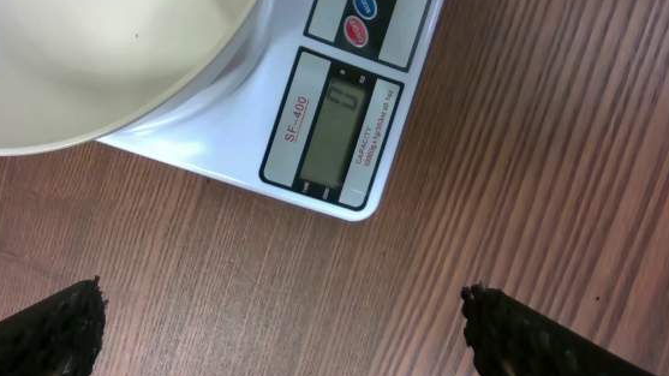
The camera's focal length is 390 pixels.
Which way and how far, on each of its three axes, should the hand travel to reach the scale seen at x=288, y=130? Answer in cm. Just the number. Count left and down and forward as positive.
0.2, -0.5, 10.7

